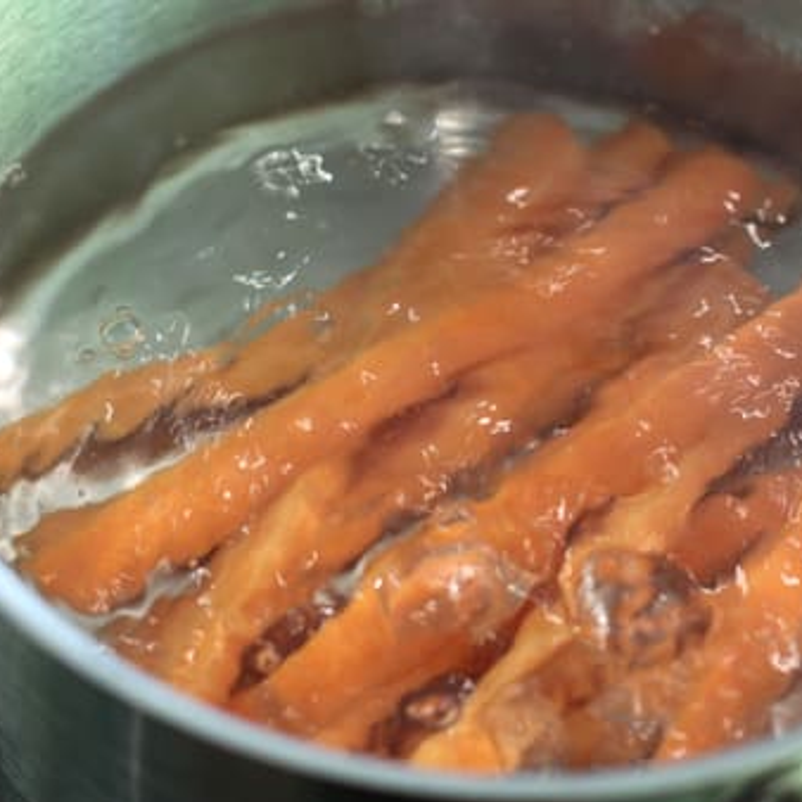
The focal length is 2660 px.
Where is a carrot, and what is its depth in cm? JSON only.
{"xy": [376, 392], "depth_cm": 40.6}
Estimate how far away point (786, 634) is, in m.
0.383
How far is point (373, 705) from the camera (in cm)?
37.2
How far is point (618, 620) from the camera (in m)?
0.388
